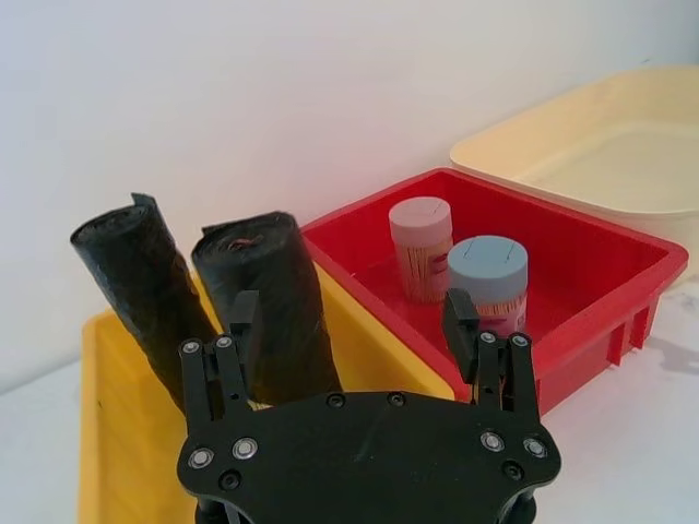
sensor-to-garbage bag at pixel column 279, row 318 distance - 196 millimeters
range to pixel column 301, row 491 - 97 millimeters
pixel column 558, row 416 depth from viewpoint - 268 millimeters
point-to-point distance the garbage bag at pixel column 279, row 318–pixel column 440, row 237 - 171 millimeters
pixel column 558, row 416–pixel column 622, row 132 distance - 499 millimeters
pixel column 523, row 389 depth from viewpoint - 140 millimeters
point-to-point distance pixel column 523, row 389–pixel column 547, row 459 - 35 millimeters
